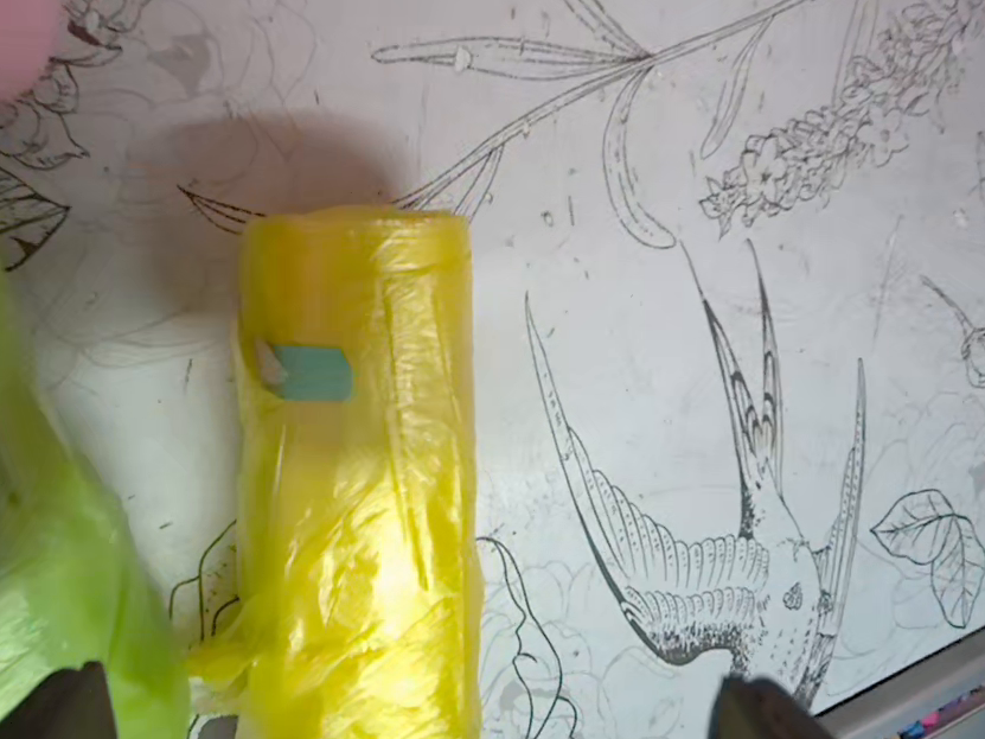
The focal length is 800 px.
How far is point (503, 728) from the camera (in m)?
0.229
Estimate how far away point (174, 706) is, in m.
0.168
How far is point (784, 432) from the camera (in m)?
0.258
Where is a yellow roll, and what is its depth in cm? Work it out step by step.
Position in the image: (340, 660)
Edges: (239, 564), (476, 566)
Apparent size = sqrt((476 - 239)^2 + (566 - 564)^2) = 237 px
Physical size ≈ 5.0 cm
Distance = focal length * physical size / apparent size = 800 * 5.0 / 237 = 16.9 cm
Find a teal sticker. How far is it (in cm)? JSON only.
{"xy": [317, 374], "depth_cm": 15.7}
